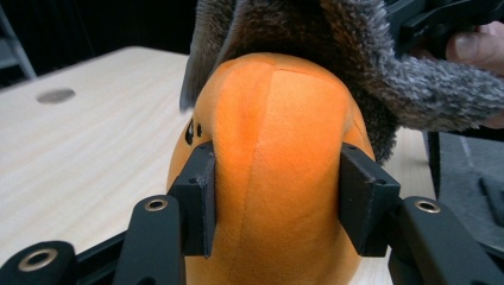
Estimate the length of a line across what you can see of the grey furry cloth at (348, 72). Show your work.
Real size ≈ 14.1 cm
Edges: (194, 31), (497, 113)
Size in the image = √((497 − 194)² + (113 − 31)²) = 314 px
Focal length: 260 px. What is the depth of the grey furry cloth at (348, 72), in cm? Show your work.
Depth = focal length × real size ÷ size in the image = 260 × 14.1 ÷ 314 = 11.7 cm
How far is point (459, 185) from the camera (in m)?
1.197
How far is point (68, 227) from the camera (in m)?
0.210
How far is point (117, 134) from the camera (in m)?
0.315
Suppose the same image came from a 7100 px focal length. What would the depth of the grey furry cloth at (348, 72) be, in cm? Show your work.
Depth = focal length × real size ÷ size in the image = 7100 × 14.1 ÷ 314 = 318.8 cm
